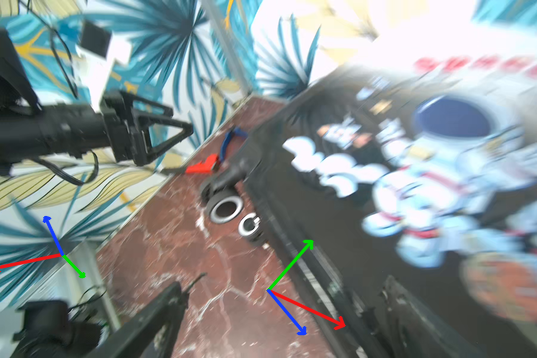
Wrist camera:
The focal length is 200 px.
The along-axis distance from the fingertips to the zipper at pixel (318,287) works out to 4.6cm.
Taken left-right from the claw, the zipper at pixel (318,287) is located 2.9cm right.
